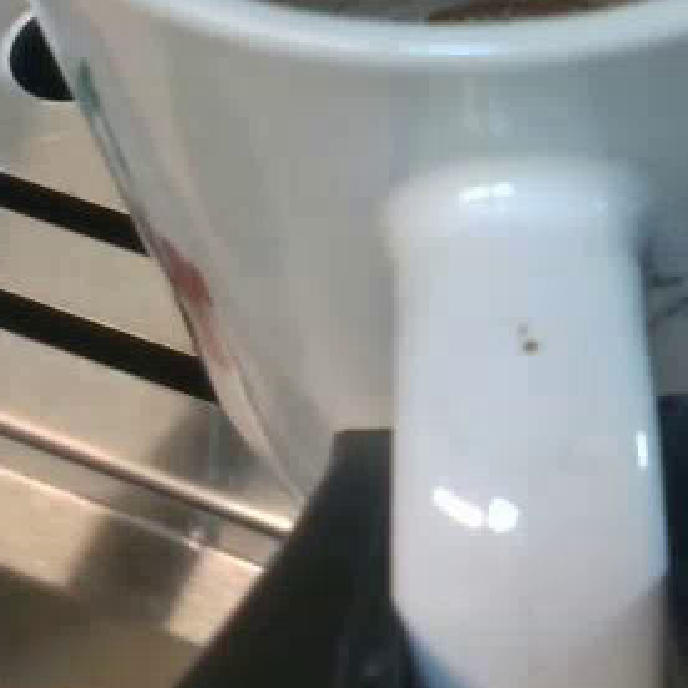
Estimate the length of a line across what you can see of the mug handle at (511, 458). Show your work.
Actual size ≈ 1.6 cm
Opposite edges: (394, 461), (656, 455)
Apparent size = √((656 - 394)² + (461 - 455)²) = 262 px
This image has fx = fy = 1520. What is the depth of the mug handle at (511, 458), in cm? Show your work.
Depth = focal length × actual size / apparent size = 1520 × 1.6 / 262 = 9.3 cm
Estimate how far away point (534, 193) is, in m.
0.101
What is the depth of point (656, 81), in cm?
9.7
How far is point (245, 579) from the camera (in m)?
0.177
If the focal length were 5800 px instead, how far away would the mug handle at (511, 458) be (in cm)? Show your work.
Depth = focal length × actual size / apparent size = 5800 × 1.6 / 262 = 35.4 cm
